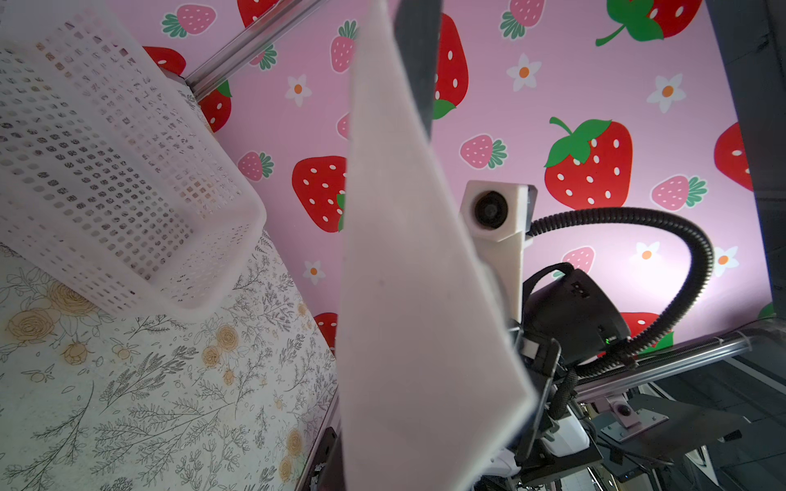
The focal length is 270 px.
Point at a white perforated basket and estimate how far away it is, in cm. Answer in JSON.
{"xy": [132, 210], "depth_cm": 37.0}
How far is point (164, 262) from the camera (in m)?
0.382
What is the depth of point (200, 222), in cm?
46.1
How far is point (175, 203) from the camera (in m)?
0.435
